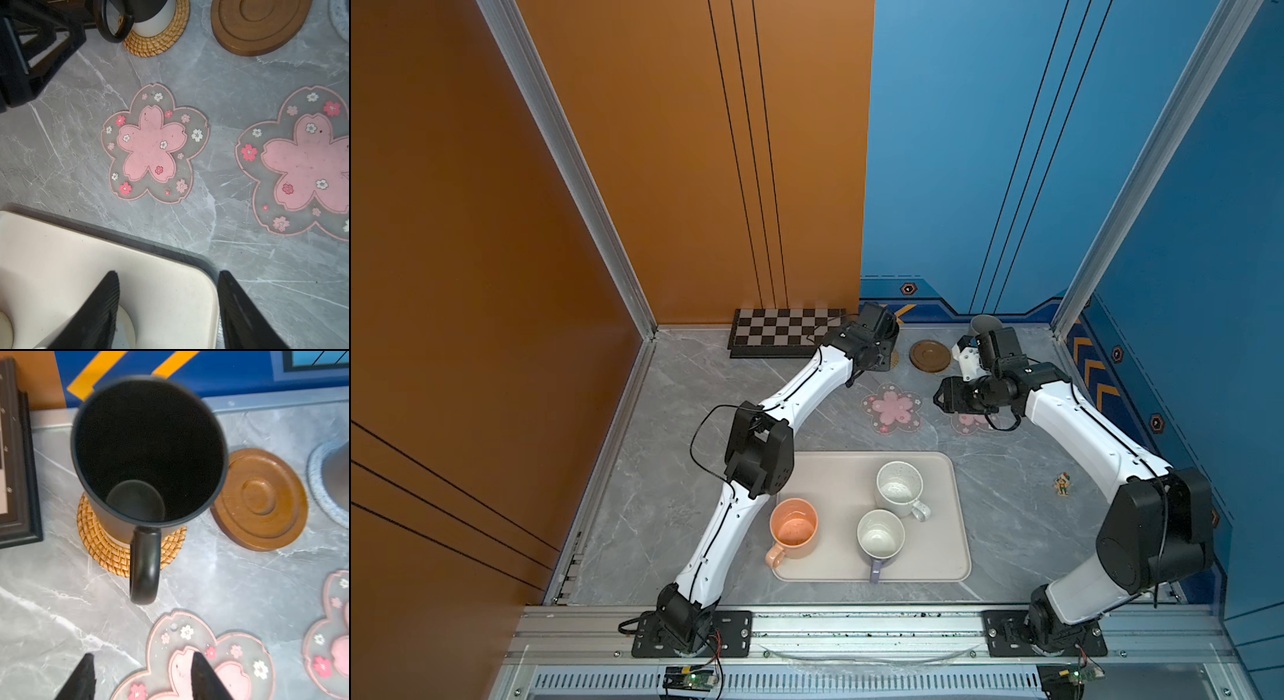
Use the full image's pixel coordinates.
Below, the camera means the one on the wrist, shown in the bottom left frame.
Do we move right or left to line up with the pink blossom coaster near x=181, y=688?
To reach the pink blossom coaster near x=181, y=688, the hand has to go right.
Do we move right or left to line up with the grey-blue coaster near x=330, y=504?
To reach the grey-blue coaster near x=330, y=504, the hand has to go right.
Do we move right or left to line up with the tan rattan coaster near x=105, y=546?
To reach the tan rattan coaster near x=105, y=546, the hand has to go left.
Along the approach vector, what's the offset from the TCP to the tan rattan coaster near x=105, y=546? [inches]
Counting only the direction the gripper points, the tan rattan coaster near x=105, y=546 is ahead of the jaw tips by 4.9 inches.
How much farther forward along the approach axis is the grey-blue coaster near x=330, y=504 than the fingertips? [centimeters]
Along the tool axis, the grey-blue coaster near x=330, y=504 sits beyond the tool tip by 18.0 centimeters.
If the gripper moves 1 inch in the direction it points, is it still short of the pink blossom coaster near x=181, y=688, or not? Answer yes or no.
Yes
